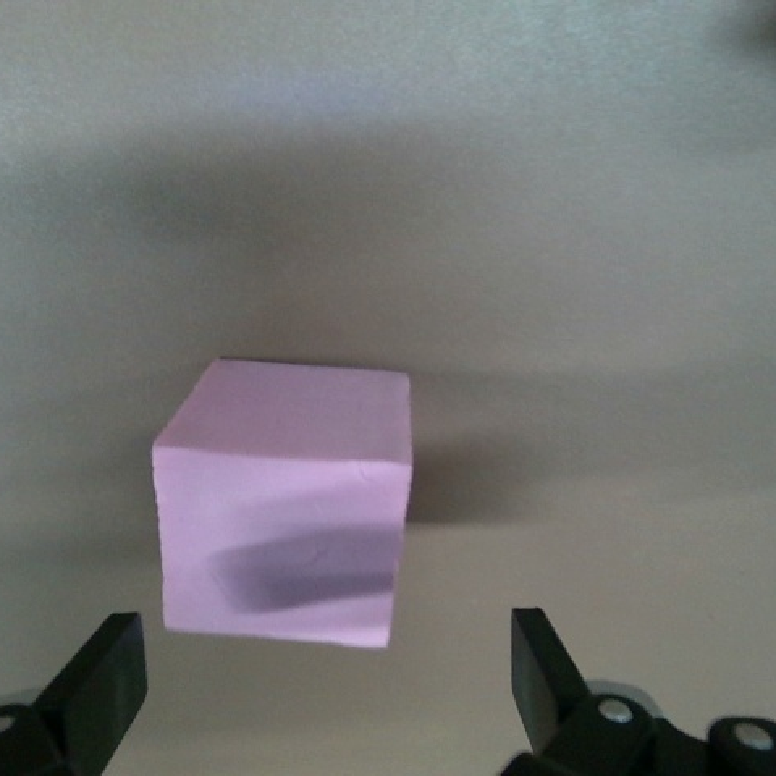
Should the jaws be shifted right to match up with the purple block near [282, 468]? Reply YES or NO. NO
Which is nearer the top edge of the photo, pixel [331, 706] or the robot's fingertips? the robot's fingertips
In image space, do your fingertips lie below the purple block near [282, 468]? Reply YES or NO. YES
